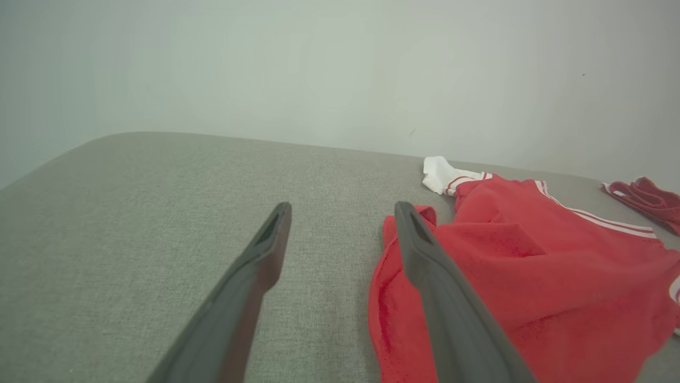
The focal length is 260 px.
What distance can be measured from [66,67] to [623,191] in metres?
1.120

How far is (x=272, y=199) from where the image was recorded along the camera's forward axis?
274 mm

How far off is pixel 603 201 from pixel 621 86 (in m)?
0.430

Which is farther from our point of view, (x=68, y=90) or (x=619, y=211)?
(x=68, y=90)

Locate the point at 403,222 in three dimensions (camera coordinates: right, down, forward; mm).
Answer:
(23, 8, 96)

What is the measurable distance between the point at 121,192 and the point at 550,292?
0.398 m

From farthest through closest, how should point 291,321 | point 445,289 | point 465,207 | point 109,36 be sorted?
point 109,36
point 465,207
point 291,321
point 445,289

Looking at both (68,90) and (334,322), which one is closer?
(334,322)

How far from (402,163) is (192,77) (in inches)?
18.23

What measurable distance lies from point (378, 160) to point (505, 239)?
236mm

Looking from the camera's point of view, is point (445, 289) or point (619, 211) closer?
point (445, 289)

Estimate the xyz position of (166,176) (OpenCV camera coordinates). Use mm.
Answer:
(-204, -30, 290)

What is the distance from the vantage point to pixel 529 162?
0.696 m

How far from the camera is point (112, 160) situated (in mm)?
315

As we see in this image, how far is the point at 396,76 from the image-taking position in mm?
552

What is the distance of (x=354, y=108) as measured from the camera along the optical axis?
0.580 metres

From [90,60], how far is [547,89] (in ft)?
3.323

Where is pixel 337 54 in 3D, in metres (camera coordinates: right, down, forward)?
(-0.007, -0.305, 0.520)

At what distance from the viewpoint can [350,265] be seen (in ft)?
0.712

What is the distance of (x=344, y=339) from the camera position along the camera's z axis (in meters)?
0.170

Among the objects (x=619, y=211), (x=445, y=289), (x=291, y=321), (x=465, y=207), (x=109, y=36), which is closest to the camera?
(x=445, y=289)

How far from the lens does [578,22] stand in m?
0.526

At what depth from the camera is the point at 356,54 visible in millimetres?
523
